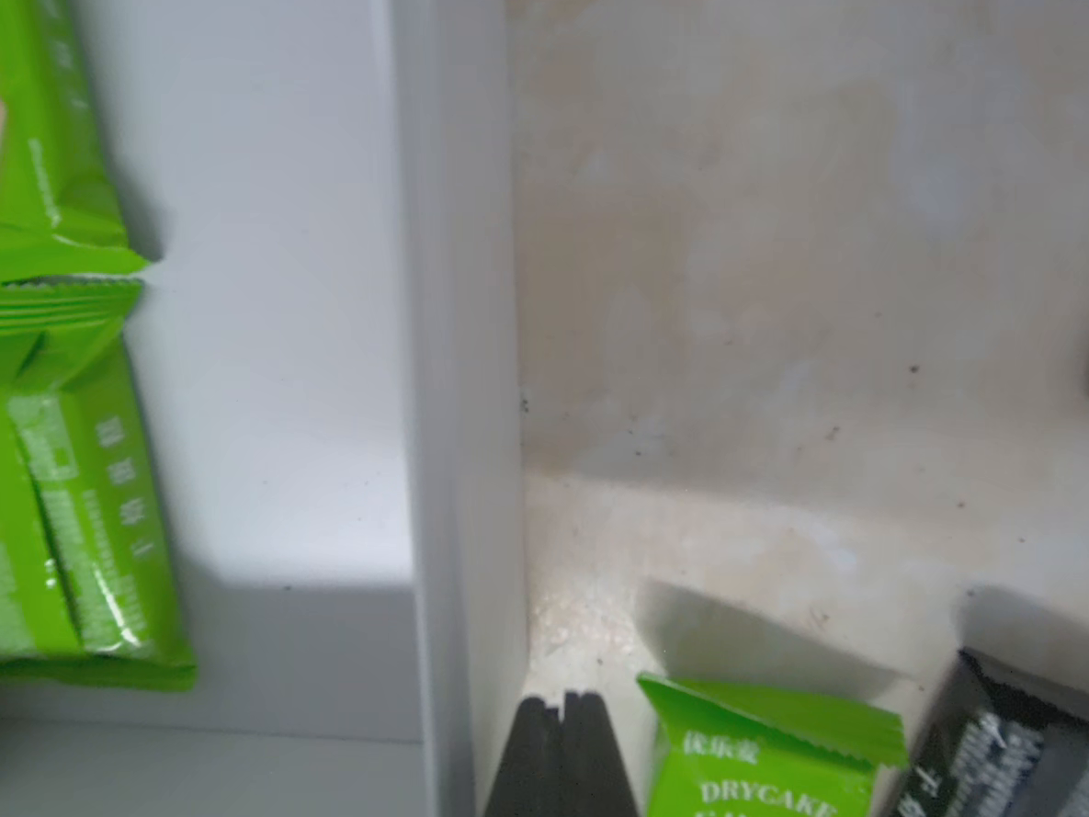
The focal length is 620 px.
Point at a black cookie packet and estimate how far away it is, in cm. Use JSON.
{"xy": [1048, 784], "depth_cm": 11.8}
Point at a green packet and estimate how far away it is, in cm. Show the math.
Location: (772, 756)
Endpoints: (659, 773), (875, 773)
Size in the image = 875 - 659 = 216 px
Physical size ≈ 4.2 cm
Distance = focal length × physical size / size in the image = 620 × 4.2 / 216 = 12.1 cm
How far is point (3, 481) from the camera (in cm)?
11.4
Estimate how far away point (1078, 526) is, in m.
0.12
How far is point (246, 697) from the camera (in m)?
0.14
